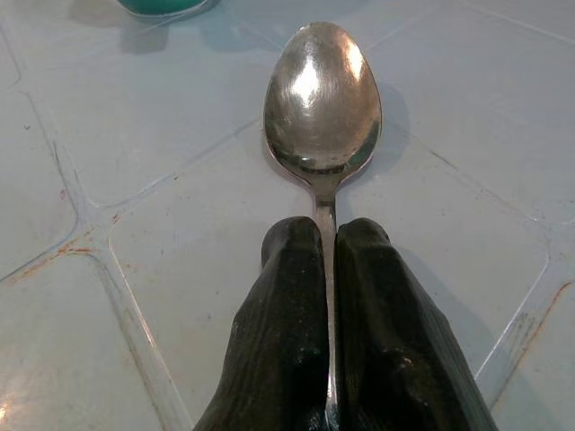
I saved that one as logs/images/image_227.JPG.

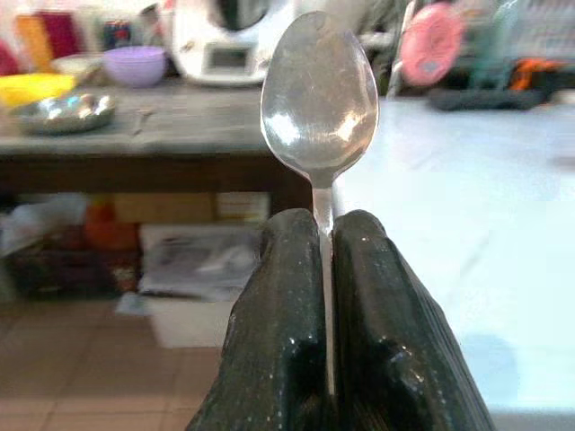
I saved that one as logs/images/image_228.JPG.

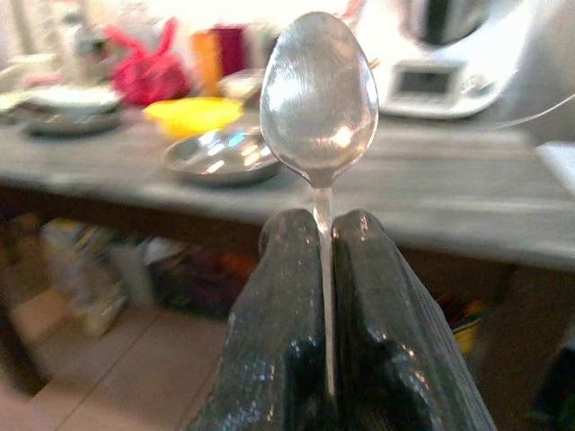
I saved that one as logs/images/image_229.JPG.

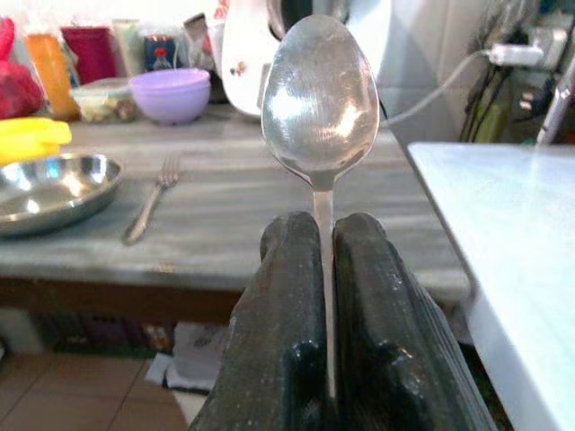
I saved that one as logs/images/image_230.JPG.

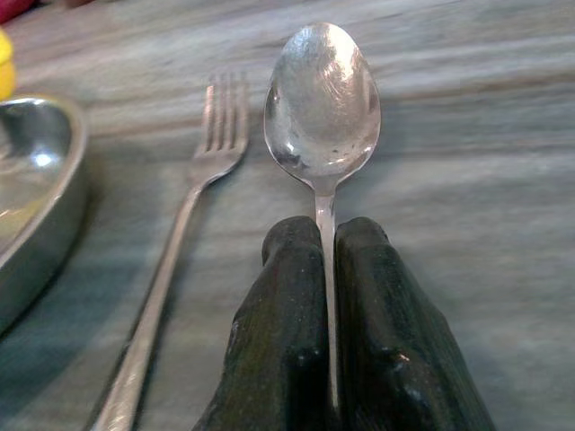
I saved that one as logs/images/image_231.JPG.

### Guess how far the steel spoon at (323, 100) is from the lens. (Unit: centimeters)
approx. 12.5 centimeters

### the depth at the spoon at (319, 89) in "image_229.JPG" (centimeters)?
approx. 11.9 centimeters

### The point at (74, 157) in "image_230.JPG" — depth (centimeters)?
approx. 41.8 centimeters

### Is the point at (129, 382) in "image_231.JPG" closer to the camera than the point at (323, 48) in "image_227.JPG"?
yes

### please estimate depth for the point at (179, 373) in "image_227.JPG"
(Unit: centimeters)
approx. 9.2 centimeters

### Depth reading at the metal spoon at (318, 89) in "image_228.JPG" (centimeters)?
approx. 12.2 centimeters

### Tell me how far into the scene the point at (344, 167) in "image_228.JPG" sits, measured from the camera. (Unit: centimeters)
approx. 11.8 centimeters

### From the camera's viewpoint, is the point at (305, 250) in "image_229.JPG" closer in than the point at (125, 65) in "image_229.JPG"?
yes

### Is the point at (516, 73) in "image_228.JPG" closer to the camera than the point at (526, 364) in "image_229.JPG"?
no

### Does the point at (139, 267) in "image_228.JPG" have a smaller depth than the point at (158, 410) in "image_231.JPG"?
no

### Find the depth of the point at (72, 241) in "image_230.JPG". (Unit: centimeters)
approx. 31.9 centimeters

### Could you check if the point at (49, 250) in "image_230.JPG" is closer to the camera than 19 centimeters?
no

